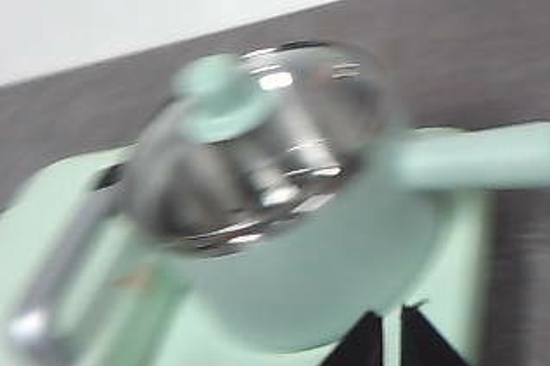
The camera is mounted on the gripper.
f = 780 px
To check whether a tray fits between them, you run a ruler from the lid toward the chrome handle. Which way in the picture does it point, right or left?
1: right
2: left
2
If the camera panned left, would the chrome handle's distance from the centre of the view grow?
1: no
2: yes
1
If detections are sorted by top-left-origin y in descending order, which comes first, the lid or the chrome handle?
1: the chrome handle
2: the lid
1
If y increases upward from the bottom of the image, is the y of the chrome handle minus the y of the lid positive or negative?
1: negative
2: positive
1
